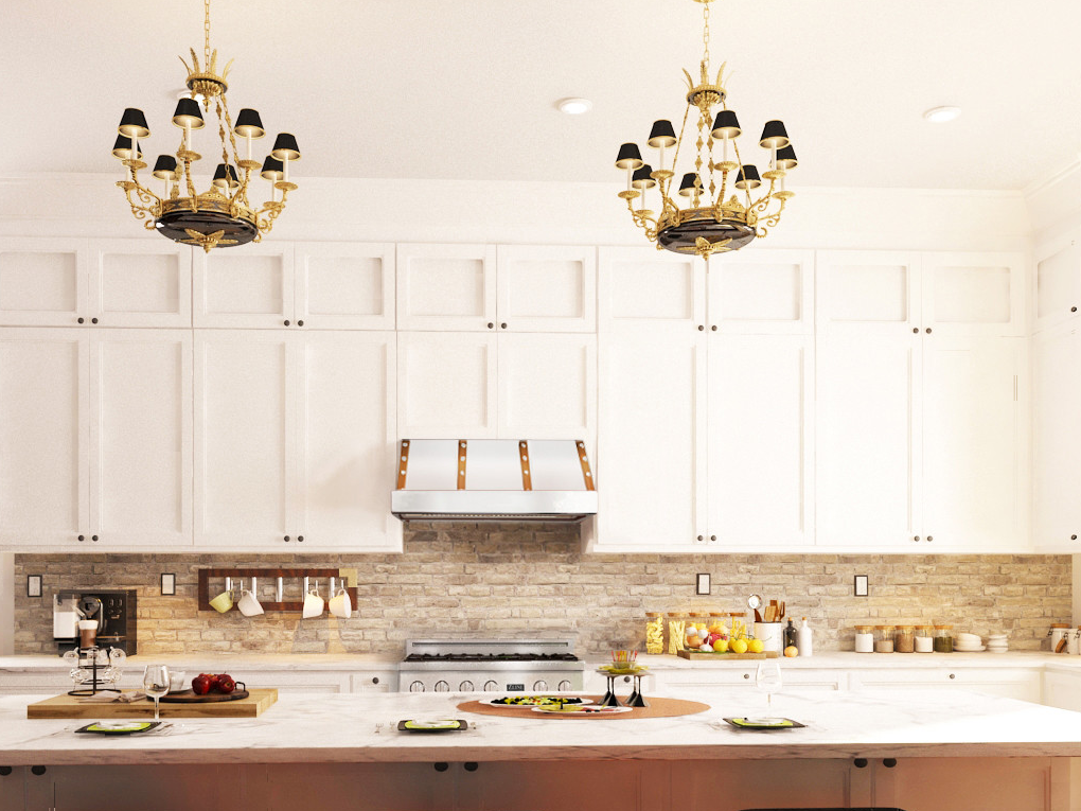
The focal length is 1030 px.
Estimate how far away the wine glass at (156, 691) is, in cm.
286.1
